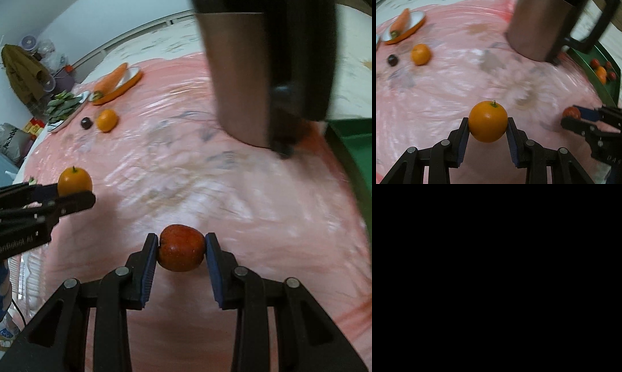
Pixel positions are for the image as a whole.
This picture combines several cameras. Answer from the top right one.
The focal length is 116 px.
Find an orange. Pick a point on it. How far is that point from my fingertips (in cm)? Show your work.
Where the fingertips would meet: at (486, 120), depth ≈ 13.1 cm
Orange: at (487, 121), depth ≈ 9.6 cm
Forward = object depth - fingertip depth = 9.6 - 13.1 = -3.5 cm
Right of the fingertips ≈ 0.1 cm
Down from the fingertips ≈ -0.8 cm
Distance = √(forward² + right² + down²) = √((-3.5)² + 0.1² + (-0.8)²) = 3.6 cm
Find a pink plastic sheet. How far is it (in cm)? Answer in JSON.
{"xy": [448, 84], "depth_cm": 18.7}
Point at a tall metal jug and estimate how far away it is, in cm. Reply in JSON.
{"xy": [541, 20], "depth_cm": 16.3}
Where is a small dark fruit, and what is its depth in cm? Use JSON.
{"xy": [392, 60], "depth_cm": 19.2}
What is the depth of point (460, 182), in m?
0.118
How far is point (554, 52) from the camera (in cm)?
21.9
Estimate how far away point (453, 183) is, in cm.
11.6
